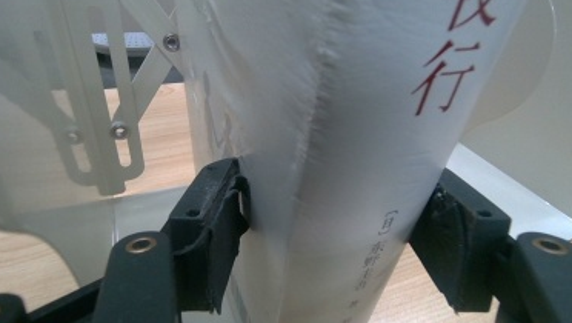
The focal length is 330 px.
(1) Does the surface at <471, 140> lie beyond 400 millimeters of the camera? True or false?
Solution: false
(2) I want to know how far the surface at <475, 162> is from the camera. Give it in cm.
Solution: 30 centimeters
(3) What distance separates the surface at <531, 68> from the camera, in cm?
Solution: 26 centimeters
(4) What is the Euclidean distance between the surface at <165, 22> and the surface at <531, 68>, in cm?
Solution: 26 centimeters
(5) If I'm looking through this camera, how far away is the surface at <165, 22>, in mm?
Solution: 173 millimeters
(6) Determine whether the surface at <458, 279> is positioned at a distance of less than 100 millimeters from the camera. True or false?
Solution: true
